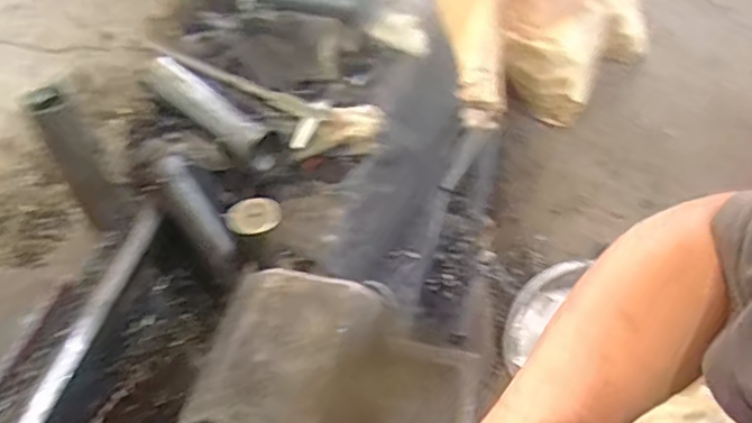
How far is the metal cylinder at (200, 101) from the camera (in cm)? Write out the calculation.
Opposite edges: (150, 65), (257, 145)
Physical span ≈ 15.7 cm
Apparent span = √((257 - 150)² + (145 - 65)²) = 134 px
Focal length ≈ 650 px
Distance = focal length × physical span / apparent span = 650 × 15.7 / 134 = 76.2 cm
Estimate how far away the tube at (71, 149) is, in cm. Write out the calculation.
Opposite edges: (39, 87), (120, 228)
Physical span ≈ 17.0 cm
Apparent span = √((120 - 39)² + (228 - 87)²) = 163 px
Distance = focal length × physical span / apparent span = 650 × 17.0 / 163 = 67.8 cm
